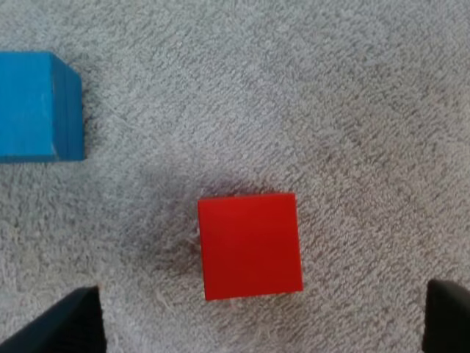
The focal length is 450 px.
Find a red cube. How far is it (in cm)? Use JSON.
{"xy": [250, 245], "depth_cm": 17.9}
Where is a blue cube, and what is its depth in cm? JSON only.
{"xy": [36, 107], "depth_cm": 15.5}
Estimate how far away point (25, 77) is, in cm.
15.5
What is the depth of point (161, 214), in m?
0.213
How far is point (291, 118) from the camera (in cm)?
22.0
